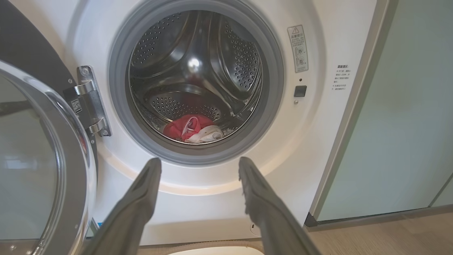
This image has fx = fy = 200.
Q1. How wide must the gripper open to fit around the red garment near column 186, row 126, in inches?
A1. Around 2.0 inches

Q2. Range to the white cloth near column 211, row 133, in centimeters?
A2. Around 48.2 centimeters

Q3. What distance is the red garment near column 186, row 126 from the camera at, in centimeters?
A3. Around 47.5 centimeters

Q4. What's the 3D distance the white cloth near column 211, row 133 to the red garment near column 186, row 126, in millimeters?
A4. Around 64 millimeters

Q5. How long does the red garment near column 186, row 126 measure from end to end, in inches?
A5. Around 4.1 inches

